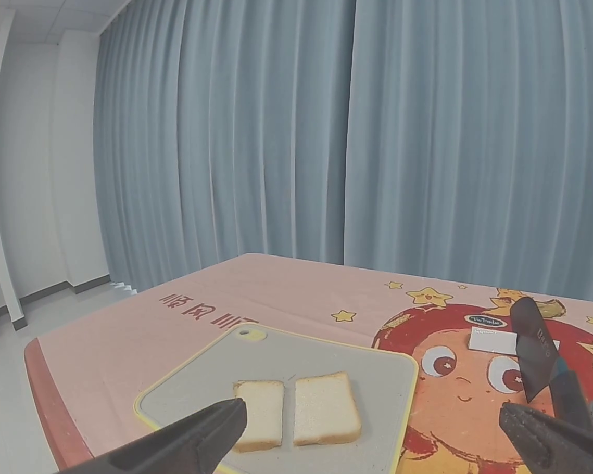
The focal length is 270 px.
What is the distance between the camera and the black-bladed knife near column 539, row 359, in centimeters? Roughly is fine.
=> Depth: 17 cm.
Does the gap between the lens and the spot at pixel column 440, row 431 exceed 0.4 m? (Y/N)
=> N
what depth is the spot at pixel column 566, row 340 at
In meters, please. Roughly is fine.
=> Close to 0.23 m.
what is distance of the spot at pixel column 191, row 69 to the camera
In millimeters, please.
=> I'd estimate 1573 mm.
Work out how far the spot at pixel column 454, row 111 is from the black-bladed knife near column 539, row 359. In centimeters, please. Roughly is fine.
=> About 91 cm.
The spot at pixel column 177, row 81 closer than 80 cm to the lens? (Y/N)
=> N
